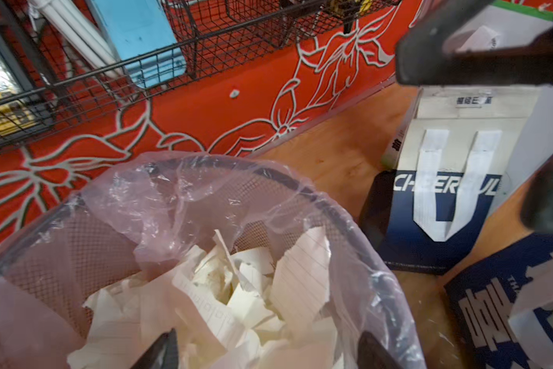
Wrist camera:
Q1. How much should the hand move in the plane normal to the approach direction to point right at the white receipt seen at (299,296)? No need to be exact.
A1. The sideways and vertical offset from the gripper's axis to the white receipt seen at (299,296) is 2 centimeters to the right and 5 centimeters down.

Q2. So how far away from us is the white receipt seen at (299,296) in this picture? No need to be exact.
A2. The camera is 18 centimeters from the white receipt seen at (299,296).

